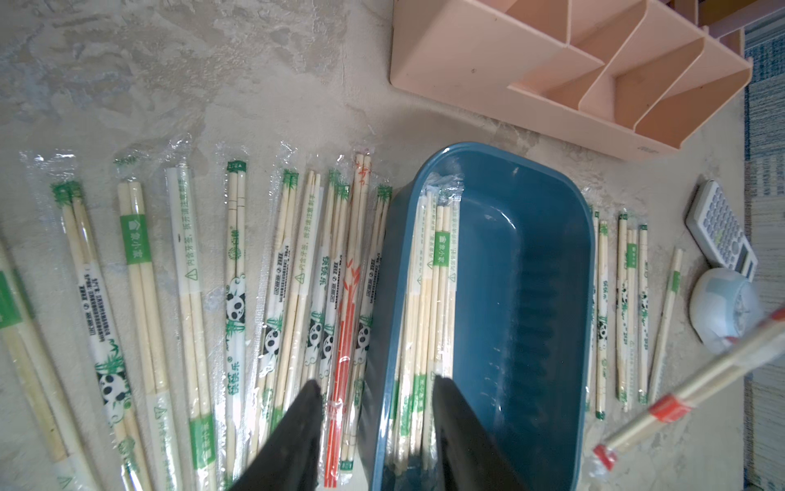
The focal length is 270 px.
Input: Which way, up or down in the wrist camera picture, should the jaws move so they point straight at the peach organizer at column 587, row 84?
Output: up
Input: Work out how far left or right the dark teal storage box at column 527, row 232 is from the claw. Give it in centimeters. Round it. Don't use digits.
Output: right thirteen centimetres
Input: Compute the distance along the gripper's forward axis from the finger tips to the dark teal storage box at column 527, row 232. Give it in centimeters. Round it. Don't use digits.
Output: seventeen centimetres
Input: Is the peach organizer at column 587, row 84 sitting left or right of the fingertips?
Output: right
